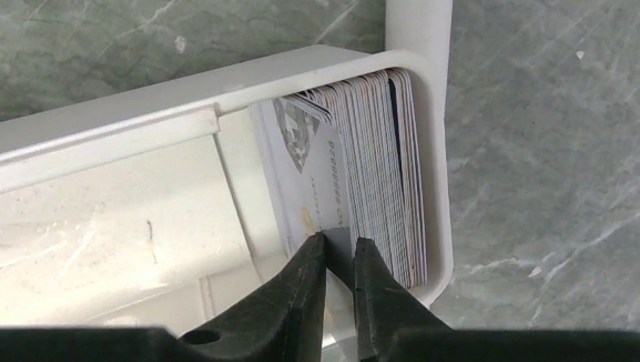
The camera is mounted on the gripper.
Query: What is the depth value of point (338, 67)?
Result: Around 141 mm.
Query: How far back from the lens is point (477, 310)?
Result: Around 288 mm.
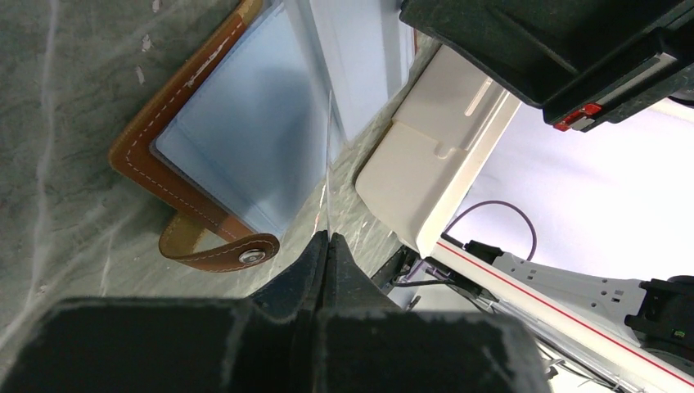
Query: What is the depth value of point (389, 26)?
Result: Around 165 mm.
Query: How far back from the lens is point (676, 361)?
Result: Around 332 mm.
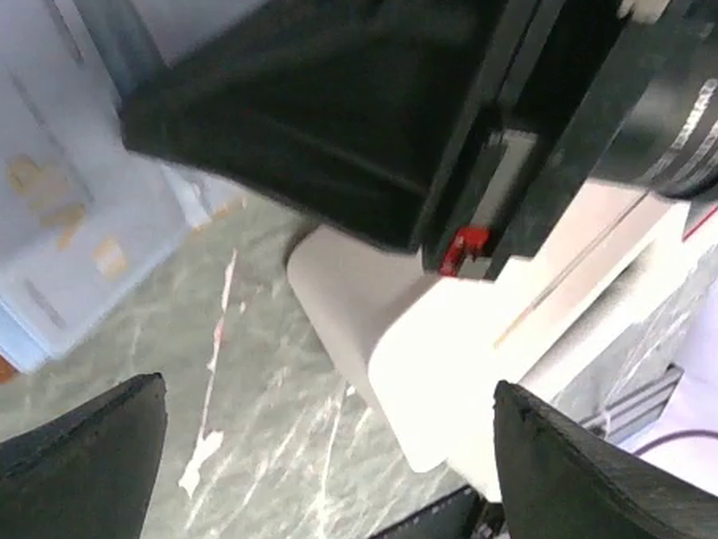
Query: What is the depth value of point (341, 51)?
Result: Around 143 mm.
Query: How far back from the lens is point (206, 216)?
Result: Around 213 mm.
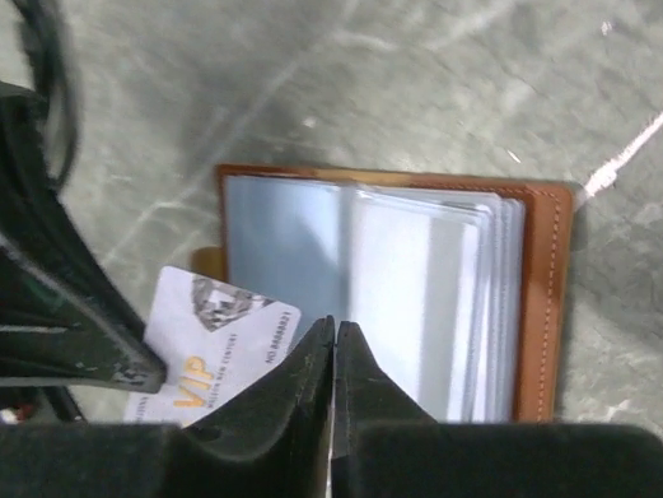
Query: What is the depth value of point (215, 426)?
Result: Around 78 mm.
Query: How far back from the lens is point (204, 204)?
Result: Around 283 mm.
